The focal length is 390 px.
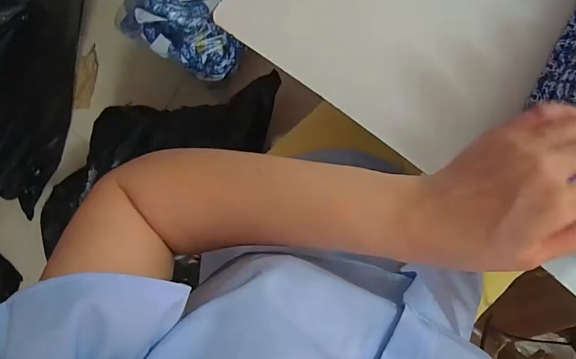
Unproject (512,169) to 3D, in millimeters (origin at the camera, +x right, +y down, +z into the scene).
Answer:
(111, -7, 174)

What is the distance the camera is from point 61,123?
1113 mm

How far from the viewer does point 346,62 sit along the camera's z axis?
293 millimetres

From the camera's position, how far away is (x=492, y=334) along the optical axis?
65.8 cm

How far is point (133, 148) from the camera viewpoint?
33.87 inches

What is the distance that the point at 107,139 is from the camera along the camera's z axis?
2.886 feet

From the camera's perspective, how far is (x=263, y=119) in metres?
0.856

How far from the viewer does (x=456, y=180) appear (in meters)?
0.196

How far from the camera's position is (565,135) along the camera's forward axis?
17.1 cm

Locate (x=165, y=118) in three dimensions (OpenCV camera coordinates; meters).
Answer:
(-0.286, -0.142, 0.864)

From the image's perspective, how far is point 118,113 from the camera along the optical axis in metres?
0.881
